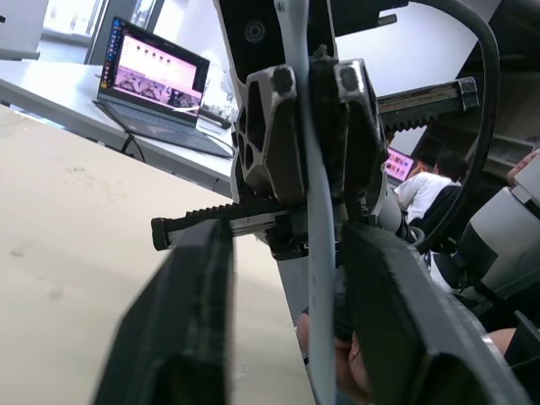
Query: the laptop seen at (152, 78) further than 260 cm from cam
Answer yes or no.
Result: No.
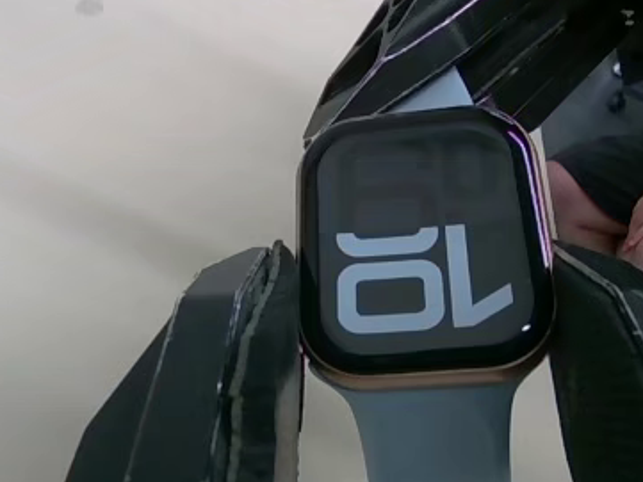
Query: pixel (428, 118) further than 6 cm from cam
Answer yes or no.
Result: Yes.
